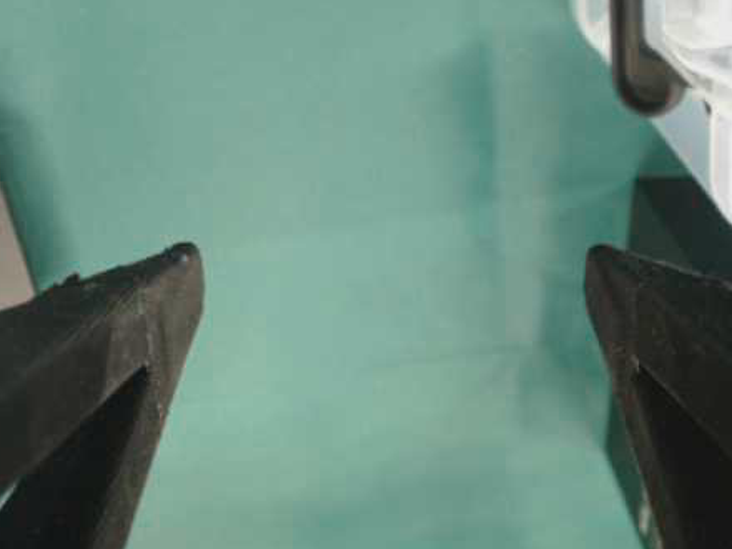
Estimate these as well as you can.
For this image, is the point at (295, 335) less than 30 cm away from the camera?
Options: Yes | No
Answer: No
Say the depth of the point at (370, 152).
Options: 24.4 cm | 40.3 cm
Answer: 40.3 cm
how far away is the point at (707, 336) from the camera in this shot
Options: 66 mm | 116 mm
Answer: 116 mm
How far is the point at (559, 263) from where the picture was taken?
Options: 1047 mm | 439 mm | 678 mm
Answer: 439 mm
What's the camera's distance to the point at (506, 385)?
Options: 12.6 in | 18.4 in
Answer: 18.4 in
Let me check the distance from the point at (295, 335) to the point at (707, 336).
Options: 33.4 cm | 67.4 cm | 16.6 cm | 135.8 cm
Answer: 33.4 cm
